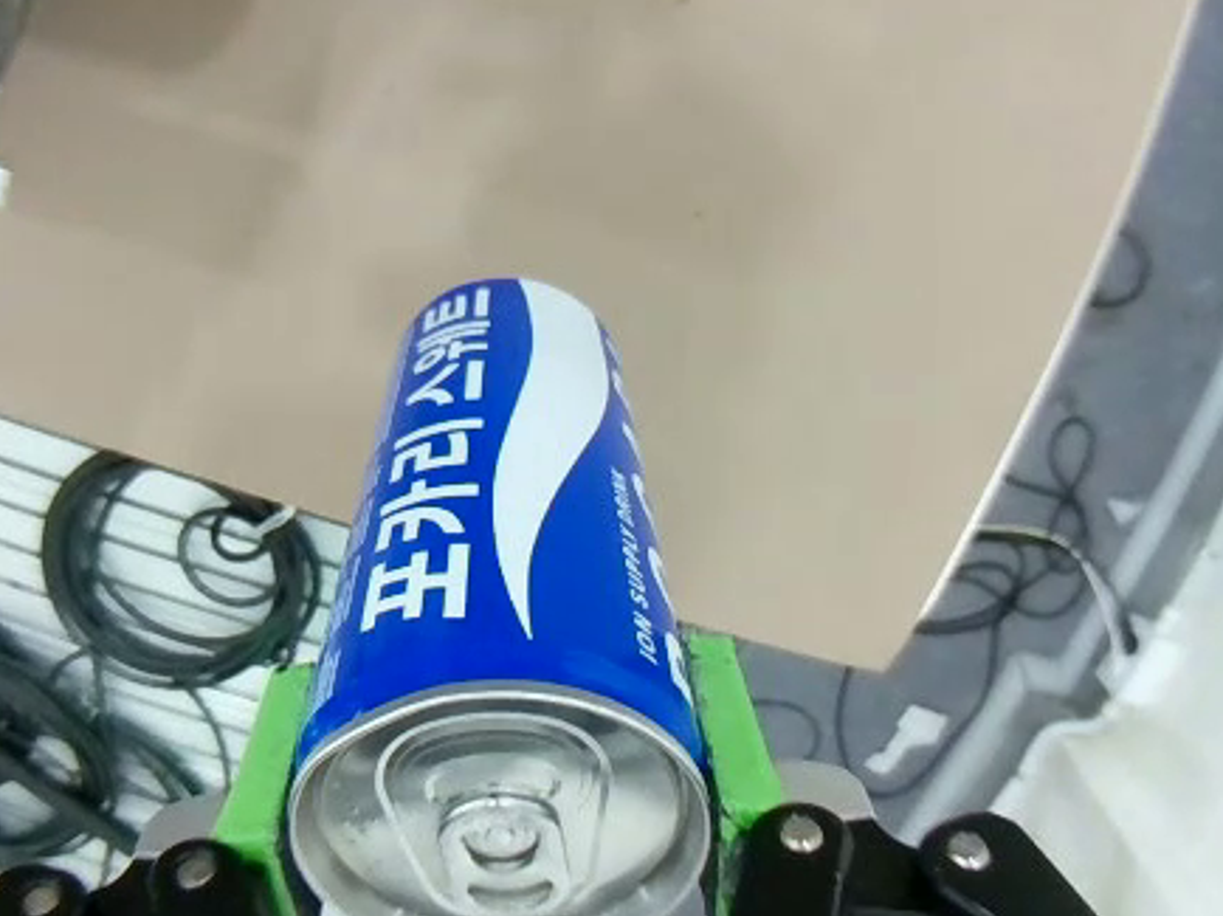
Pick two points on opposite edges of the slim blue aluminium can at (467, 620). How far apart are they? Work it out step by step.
Physical size ≈ 4.7 cm
Opposite edges: (331, 620), (674, 620)
Size in the image = 674 - 331 = 343 px
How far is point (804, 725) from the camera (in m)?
1.647
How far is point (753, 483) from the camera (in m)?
0.467
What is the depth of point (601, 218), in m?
0.417
